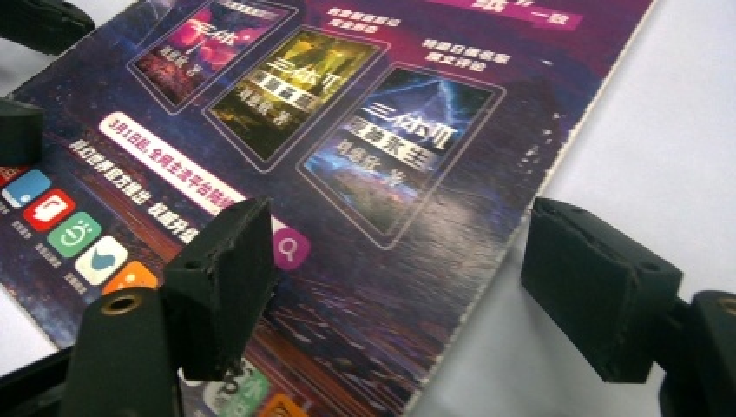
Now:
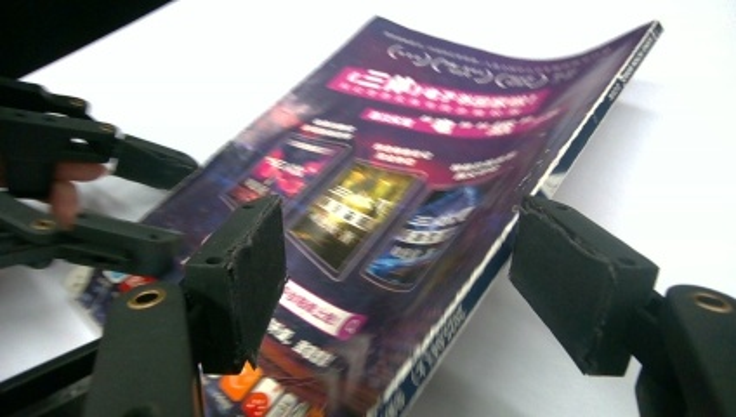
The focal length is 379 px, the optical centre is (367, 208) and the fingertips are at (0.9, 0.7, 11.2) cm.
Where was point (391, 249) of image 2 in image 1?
[338, 141]
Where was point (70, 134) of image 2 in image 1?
out of view
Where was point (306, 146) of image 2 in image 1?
[241, 8]
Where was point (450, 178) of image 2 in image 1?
[421, 57]
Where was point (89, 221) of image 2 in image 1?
out of view
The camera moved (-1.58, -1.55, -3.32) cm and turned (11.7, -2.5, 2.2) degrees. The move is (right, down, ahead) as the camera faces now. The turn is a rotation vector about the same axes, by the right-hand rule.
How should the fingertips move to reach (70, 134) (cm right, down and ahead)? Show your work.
In image 1: out of view, so can't triangulate
Estimated depth ≈ 17.9 cm
Right of the camera ≈ -14.2 cm
Down from the camera ≈ -3.5 cm
Offset = (right, down, depth) - fingertips = (-14.2, -3.5, 17.9) - (0.9, 0.7, 11.2) = (-15.1, -4.2, 6.7) cm
Between the fingers? no
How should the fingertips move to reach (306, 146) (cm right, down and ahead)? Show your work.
In image 1: (241, 8)
Lens distortion: small
Corrected for the turn = (241, 8) rotated by (-11.7, 2.5, -2.2) degrees = (263, 104)
Parallax in x = 263 - 306 = -43 px
Pixels from centre = 263 - 367 = -104 px
Depth = (focal length * move right - pixels from centre * move ahead) / parallax = (379 * (-1.58) - (-104) * (-3.32)) / (-43) = (-598.82 - 345.28) / (-43) = -944.1 / (-43) = 22.0 cm
Right of the camera = (x - centre x) * depth / focal length = (306 - 367) * 22.0 / 379 = -3.5 cm
Down from the camera = (y - centre y) * depth / focal length = (146 - 208) * 22.0 / 379 = -3.6 cm
Offset = (right, down, depth) - fingertips = (-3.5, -3.6, 22.0) - (0.9, 0.7, 11.2) = (-4.4, -4.3, 10.8) cm
Between the fingers? no
